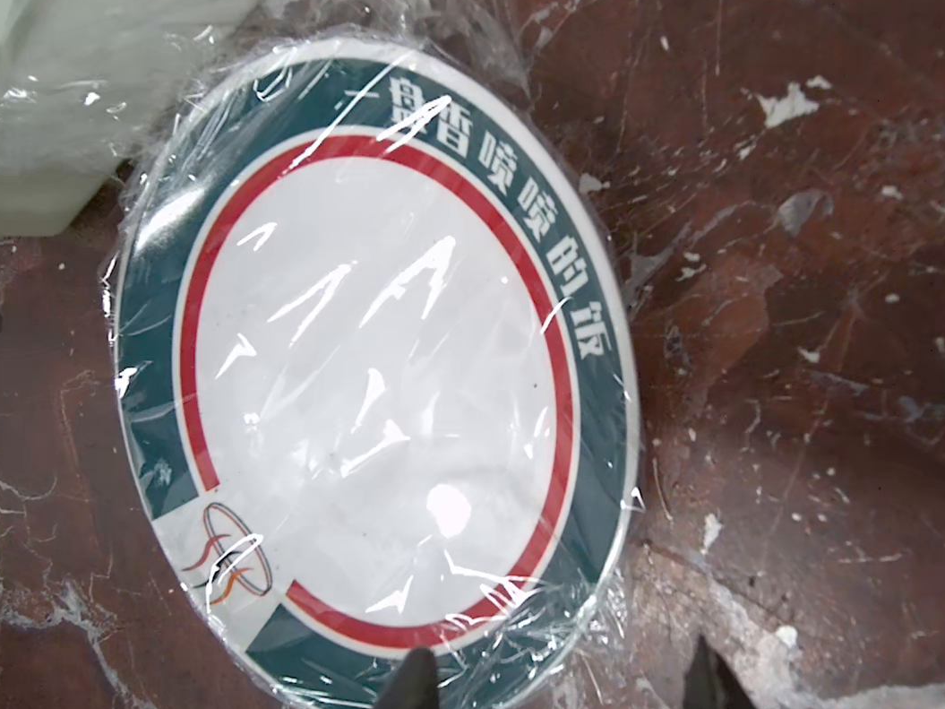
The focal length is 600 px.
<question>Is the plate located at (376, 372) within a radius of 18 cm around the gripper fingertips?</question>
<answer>yes</answer>
